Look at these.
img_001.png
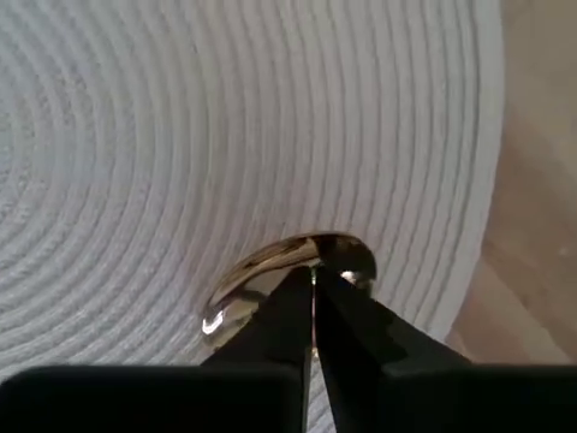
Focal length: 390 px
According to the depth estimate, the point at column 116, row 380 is 33 mm from the camera.
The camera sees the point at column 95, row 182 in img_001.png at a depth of 115 mm.
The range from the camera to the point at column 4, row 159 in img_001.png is 110 mm.
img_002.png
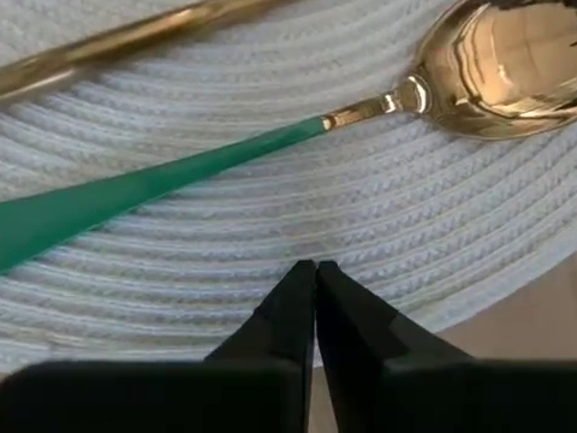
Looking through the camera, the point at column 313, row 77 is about 105 mm away.
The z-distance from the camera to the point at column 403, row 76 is 107 mm.
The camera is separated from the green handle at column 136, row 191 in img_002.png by 99 mm.
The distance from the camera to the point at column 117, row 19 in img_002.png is 96 mm.
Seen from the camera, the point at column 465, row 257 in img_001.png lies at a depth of 137 mm.
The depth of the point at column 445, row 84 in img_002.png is 105 mm.
